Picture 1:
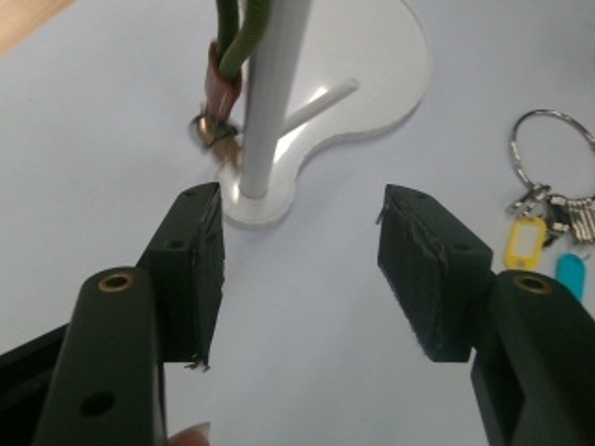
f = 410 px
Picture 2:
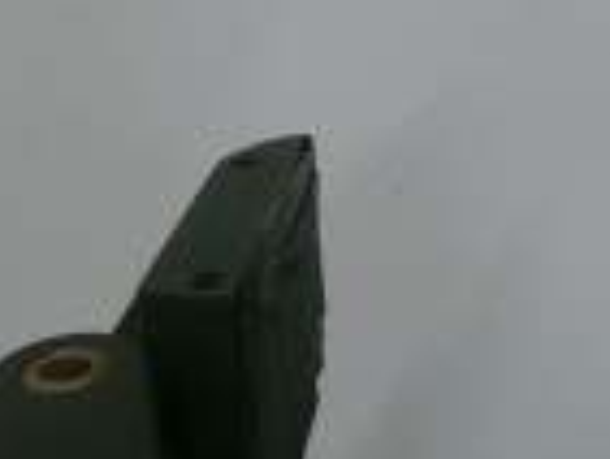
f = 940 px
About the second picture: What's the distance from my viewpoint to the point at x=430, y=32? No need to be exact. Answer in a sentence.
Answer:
That's 0.19 meters.
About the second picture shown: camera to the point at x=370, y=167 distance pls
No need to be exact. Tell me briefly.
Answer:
Depth: 0.18 meters.
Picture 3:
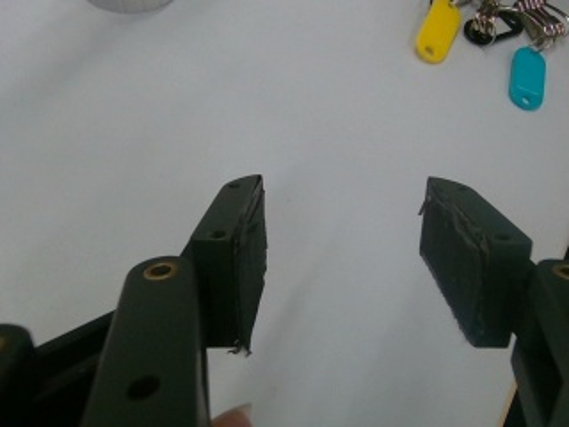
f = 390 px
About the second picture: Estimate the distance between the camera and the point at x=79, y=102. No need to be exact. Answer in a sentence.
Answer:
It's about 0.19 meters away.
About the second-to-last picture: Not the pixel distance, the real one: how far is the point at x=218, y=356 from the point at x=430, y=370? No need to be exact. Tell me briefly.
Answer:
Straight line: 0.10 meters.
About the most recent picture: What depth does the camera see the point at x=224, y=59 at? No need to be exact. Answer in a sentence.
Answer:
Its depth is about 0.22 meters.
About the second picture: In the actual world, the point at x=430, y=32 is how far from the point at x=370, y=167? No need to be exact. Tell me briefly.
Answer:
Around 0.03 meters.
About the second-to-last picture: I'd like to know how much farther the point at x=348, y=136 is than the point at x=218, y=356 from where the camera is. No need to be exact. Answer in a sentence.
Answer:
That's about 0.11 meters.
